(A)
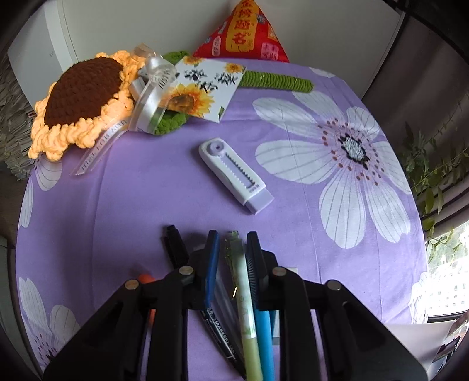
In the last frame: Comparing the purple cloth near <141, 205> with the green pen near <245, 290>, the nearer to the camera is the green pen.
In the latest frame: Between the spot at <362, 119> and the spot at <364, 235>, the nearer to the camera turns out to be the spot at <364, 235>.
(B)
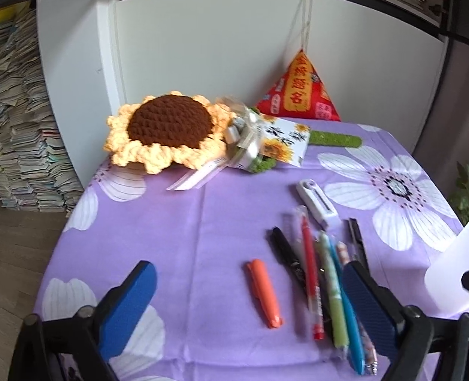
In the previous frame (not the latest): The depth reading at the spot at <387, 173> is 18 cm.
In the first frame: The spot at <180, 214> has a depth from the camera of 14 cm.
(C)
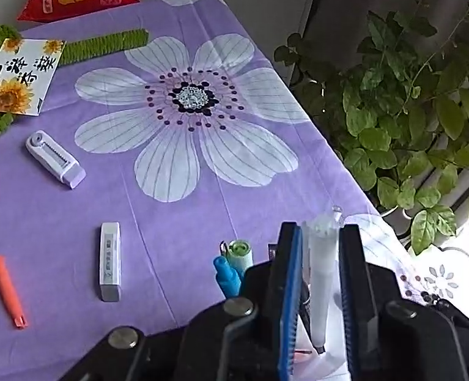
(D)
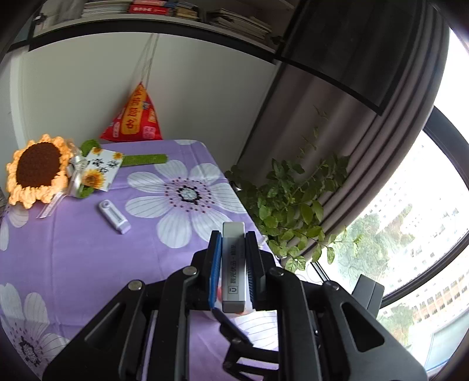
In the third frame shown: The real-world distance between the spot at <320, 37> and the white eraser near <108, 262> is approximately 91 cm.
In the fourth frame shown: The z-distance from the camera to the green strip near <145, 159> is 37 cm.
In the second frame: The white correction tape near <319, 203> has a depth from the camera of 25 cm.
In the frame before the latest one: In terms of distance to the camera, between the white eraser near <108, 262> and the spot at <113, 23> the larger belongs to the spot at <113, 23>.
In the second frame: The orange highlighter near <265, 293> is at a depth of 18 cm.
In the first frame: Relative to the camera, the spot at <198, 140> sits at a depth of 17 cm.
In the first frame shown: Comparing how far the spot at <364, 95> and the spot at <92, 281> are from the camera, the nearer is the spot at <92, 281>.
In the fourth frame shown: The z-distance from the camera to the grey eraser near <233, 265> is 11 cm.
